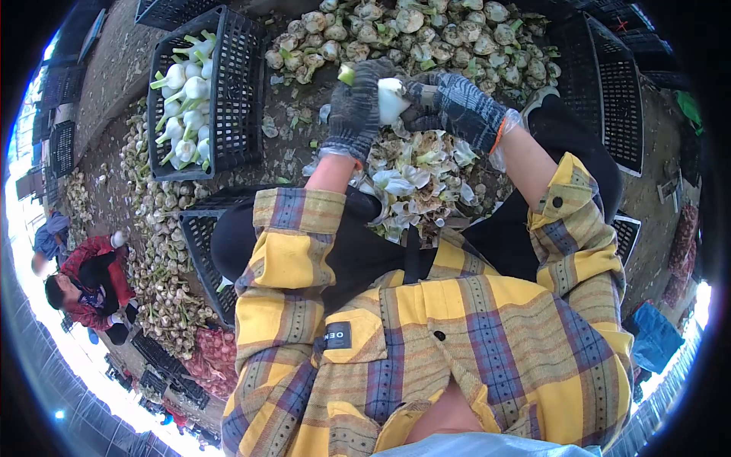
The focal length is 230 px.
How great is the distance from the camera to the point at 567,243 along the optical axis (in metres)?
0.191

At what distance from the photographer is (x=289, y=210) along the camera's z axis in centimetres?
25.2

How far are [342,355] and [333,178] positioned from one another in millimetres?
187

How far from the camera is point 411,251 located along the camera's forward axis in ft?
1.245

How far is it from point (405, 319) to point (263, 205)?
21.2cm

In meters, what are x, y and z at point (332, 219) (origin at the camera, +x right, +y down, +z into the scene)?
(-0.033, -0.007, 0.268)

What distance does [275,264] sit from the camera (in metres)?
0.228

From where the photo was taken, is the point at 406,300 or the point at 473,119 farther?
the point at 406,300

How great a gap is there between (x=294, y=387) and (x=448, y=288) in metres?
0.196

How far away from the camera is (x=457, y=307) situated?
0.737 ft

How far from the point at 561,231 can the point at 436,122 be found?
205mm

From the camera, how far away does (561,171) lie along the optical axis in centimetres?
17.7

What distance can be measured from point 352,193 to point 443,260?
0.252m

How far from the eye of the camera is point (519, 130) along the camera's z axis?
0.623 ft

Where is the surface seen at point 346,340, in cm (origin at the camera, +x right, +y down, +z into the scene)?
(-1.4, 11.0, 20.6)

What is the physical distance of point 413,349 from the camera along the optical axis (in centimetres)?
19.7

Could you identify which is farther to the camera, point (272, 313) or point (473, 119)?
point (272, 313)

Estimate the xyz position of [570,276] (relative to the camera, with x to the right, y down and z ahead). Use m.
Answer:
(0.216, 0.052, 0.165)

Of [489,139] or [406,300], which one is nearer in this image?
[489,139]

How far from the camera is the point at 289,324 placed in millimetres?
213

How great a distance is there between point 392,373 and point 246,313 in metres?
0.164
